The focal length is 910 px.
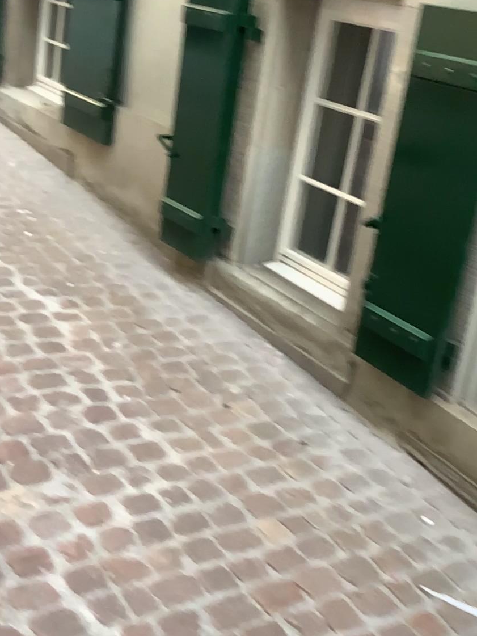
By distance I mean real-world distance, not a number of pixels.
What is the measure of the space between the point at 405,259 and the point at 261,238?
1.05m

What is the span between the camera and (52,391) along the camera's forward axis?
8.63 ft

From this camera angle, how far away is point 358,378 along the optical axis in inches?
113

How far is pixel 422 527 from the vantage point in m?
2.32

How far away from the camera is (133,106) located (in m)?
4.22

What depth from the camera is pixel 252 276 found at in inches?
136

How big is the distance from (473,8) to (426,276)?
0.73 meters

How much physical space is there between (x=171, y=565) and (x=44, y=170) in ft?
10.1

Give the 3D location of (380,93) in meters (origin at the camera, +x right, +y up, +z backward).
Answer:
(0.54, 0.85, -3.42)

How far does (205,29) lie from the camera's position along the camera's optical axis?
3326mm

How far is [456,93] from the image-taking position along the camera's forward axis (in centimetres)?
237

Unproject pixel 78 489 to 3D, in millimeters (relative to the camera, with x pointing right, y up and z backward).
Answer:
(-385, -412, -2212)

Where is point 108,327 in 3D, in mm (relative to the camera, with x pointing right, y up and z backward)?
(-443, -33, -3114)

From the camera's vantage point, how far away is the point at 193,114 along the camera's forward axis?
3409 mm

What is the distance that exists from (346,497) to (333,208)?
1.38m

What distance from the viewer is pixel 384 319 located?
2705mm
